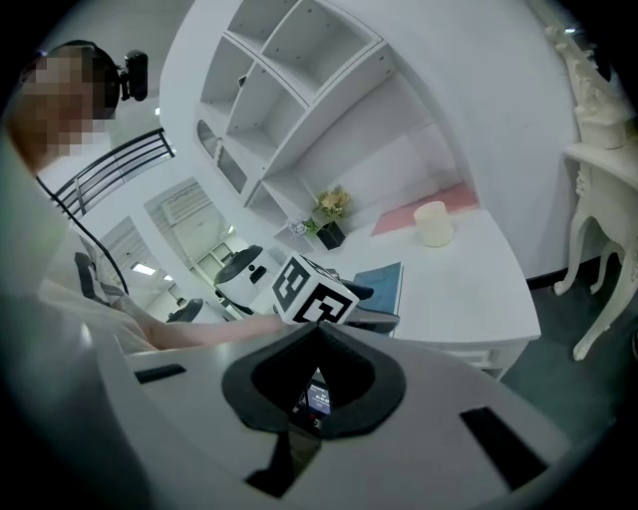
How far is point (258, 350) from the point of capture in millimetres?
62

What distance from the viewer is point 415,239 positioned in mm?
421

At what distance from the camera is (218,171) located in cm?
78.6

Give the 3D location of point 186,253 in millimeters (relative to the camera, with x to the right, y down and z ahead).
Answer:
(-3525, 34, 3270)

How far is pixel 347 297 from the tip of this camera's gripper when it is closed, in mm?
70

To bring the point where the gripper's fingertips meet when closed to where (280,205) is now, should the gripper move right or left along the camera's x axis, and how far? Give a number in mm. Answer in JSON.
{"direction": "left", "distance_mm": 186}

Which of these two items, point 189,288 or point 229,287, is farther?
point 189,288

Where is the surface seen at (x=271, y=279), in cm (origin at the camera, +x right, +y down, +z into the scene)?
(-41.8, 23.9, 128.1)

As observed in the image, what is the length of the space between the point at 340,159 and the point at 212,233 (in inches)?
171.40

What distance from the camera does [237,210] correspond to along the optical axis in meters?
1.475

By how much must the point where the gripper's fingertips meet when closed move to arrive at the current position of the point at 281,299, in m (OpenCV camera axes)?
(-0.037, 0.002, 0.064)

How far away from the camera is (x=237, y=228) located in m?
1.738

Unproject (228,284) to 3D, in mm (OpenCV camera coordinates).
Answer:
(-740, 264, 1115)

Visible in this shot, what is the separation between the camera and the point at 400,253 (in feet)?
1.373

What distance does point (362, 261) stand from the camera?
52.4 cm

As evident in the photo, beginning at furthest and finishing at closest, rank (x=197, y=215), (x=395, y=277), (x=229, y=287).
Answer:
(x=197, y=215) > (x=229, y=287) > (x=395, y=277)

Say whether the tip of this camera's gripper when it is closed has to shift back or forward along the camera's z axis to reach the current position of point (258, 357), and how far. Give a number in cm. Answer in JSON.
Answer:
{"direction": "back", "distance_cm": 5.0}

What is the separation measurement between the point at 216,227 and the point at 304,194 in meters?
4.088

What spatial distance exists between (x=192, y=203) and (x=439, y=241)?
366.1 cm

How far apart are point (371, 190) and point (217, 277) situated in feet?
4.442

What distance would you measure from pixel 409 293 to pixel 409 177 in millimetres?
525

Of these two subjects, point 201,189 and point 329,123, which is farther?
point 201,189

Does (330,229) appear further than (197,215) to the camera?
No

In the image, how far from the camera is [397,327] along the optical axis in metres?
0.252

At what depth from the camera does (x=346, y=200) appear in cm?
71.0

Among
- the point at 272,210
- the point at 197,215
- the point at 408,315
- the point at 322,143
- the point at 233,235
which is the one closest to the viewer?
the point at 408,315

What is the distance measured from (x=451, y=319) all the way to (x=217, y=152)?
3.786 feet
